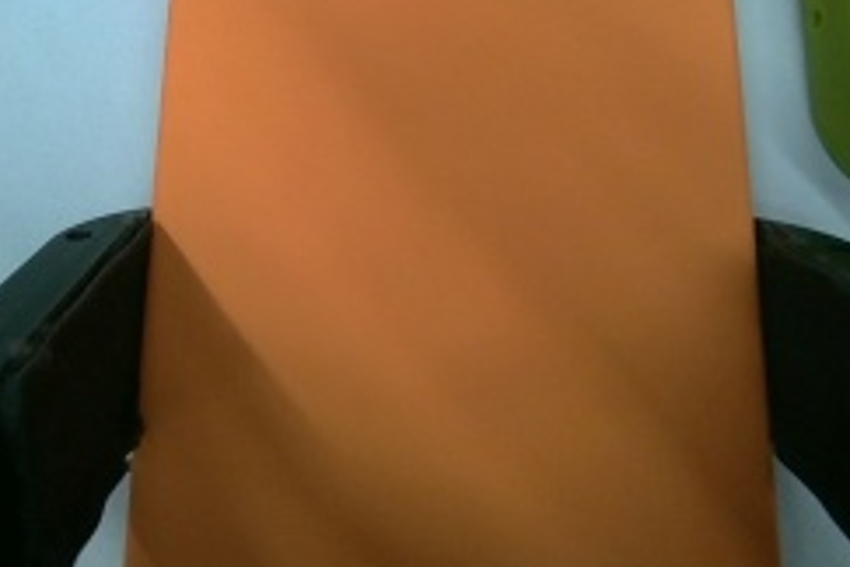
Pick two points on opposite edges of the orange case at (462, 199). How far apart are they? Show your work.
Actual span ≈ 6.6 cm
Edges: (159, 199), (746, 199)
Apparent span = 746 − 159 = 587 px
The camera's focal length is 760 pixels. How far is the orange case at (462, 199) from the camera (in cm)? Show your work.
Distance = focal length × actual span ÷ apparent span = 760 × 6.6 ÷ 587 = 8.5 cm
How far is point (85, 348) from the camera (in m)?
0.067
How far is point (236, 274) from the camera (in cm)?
8.4
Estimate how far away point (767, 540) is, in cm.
7.6
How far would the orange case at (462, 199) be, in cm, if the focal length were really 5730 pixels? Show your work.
Distance = focal length × actual span ÷ apparent span = 5730 × 6.6 ÷ 587 = 64.4 cm
